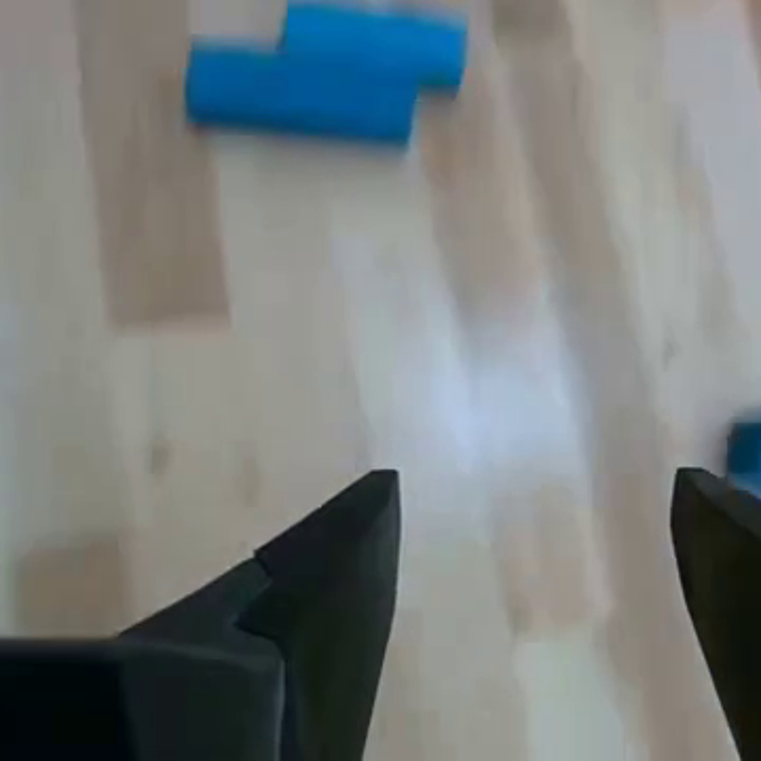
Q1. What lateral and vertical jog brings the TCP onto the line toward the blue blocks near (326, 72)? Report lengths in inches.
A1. left by 3 and up by 3

